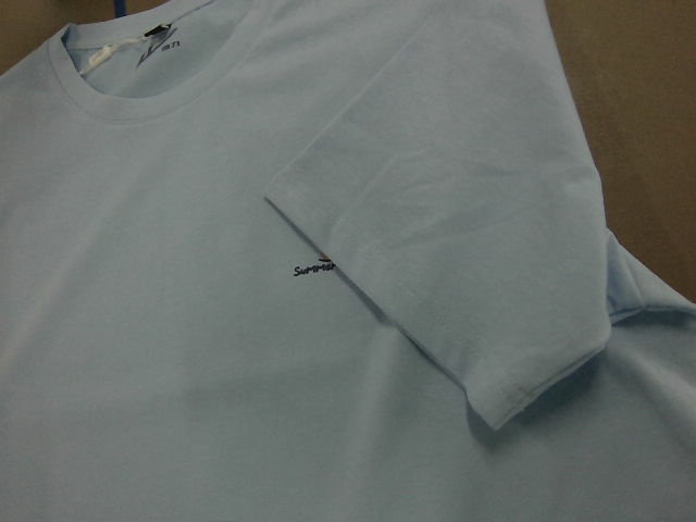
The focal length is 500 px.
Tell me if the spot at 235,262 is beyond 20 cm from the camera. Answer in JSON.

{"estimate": true}

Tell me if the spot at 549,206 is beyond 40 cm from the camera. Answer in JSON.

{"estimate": false}

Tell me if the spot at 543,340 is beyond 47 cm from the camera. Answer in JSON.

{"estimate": false}

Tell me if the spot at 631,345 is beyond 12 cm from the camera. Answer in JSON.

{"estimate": true}

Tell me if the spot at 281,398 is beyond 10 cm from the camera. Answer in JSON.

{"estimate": true}

